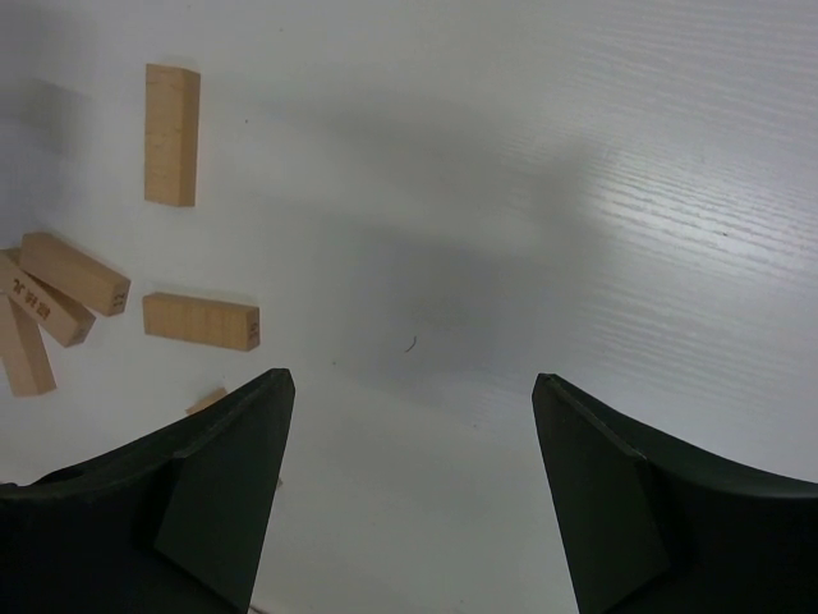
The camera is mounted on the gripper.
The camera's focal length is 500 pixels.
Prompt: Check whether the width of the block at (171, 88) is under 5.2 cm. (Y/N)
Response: Y.

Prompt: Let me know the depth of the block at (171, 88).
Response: 27.1 cm.

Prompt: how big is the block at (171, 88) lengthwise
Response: 7.3 cm.

